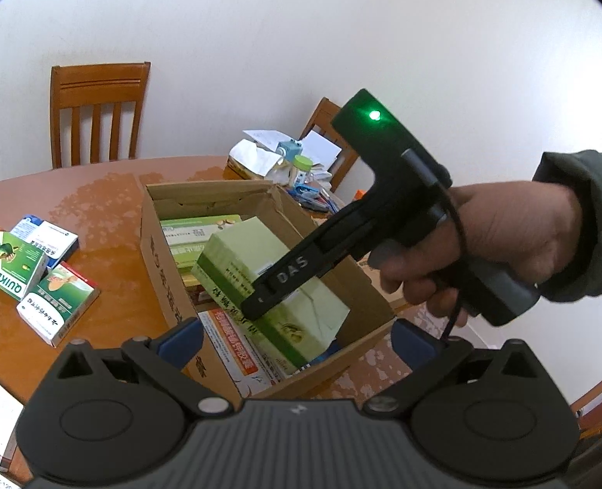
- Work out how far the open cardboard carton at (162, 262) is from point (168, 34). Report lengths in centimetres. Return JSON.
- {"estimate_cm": 99.2}
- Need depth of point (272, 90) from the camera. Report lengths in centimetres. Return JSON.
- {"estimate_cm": 126.2}
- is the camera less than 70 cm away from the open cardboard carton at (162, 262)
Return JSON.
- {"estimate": true}
